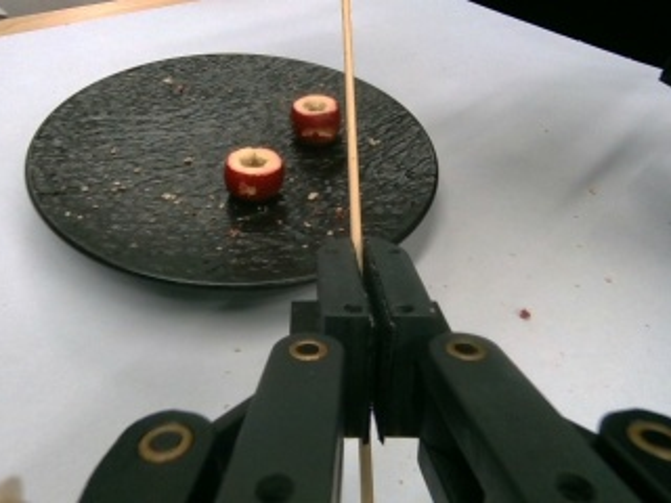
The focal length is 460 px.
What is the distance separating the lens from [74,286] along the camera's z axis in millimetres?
188

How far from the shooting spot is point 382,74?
369 millimetres

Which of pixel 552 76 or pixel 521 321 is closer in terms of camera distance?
pixel 521 321

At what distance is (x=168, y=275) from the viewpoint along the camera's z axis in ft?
0.557

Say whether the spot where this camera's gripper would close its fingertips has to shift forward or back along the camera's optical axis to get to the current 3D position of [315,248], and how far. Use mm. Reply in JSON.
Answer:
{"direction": "forward", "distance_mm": 86}

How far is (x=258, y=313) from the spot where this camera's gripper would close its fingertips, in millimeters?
87

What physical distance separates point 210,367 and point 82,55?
0.288 m

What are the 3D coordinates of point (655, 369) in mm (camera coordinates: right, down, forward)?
(133, 50, 197)

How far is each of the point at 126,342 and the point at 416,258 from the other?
0.136m

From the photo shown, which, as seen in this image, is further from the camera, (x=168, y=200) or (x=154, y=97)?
(x=154, y=97)

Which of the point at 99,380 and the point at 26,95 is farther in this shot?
the point at 26,95

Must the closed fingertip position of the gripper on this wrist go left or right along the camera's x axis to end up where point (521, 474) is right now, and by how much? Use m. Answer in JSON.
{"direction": "right", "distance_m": 0.016}

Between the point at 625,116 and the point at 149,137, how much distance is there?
347 mm

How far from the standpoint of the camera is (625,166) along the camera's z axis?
310 millimetres

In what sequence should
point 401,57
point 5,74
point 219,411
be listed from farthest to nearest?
point 401,57 > point 5,74 > point 219,411

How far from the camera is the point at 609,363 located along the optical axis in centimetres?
19.6

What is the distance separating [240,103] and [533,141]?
20.0 centimetres

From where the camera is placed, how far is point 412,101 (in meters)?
0.342

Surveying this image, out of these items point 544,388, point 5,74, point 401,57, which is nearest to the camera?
point 544,388

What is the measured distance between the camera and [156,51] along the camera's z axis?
1.141 ft

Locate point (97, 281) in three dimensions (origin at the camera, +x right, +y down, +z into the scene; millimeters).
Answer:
(-103, 13, 191)

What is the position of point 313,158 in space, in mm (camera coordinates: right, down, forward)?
(-13, -53, 258)

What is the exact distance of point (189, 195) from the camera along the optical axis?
0.222 meters

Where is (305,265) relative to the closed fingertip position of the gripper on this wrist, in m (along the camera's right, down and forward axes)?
(-0.016, -0.002, 0.074)

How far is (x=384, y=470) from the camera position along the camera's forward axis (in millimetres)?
155

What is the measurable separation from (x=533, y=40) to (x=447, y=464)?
487 mm
